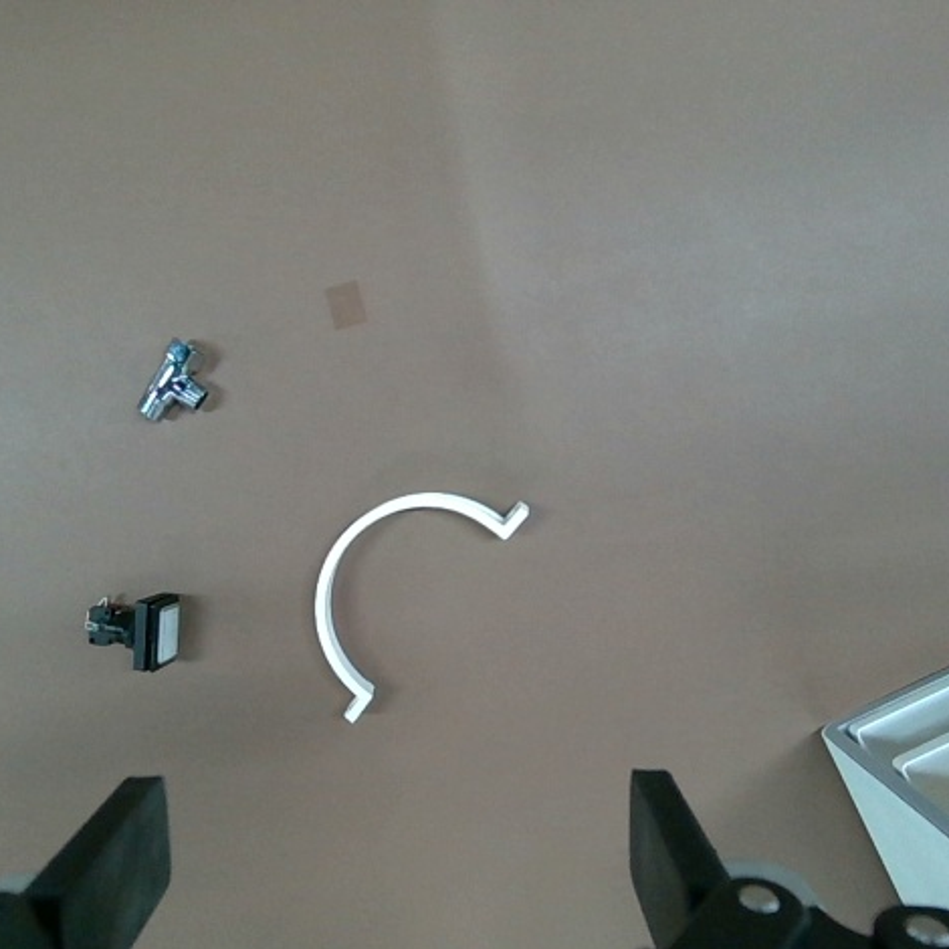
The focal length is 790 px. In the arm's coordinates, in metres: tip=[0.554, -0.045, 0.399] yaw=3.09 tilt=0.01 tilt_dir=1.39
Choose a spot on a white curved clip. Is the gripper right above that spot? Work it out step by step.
White curved clip: pixel (501, 525)
Spot straight below the gripper: (439, 523)
Offset right in the image ≈ 0.044 m
Offset up in the image ≈ 0.000 m
Image right, in the arm's axes = (cos(yaw), sin(yaw)) = (cos(3.09), sin(3.09)) = (-0.999, 0.052)
Image up, in the arm's axes = (-sin(yaw), cos(yaw)) = (-0.052, -0.999)
Move = offset right · image right + offset up · image up = 0.044 · (-0.999, 0.052) + 0.000 · (-0.052, -0.999) = (-0.044, 0.002) m
New position = tip + move = (0.554, -0.045) + (-0.044, 0.002) = (0.510, -0.043) m
Length of the move = √((-0.044)² + 0.002²) = 0.044 m
Lined up (within 0.02 m)? 0.044 ≥ 0.02, so no
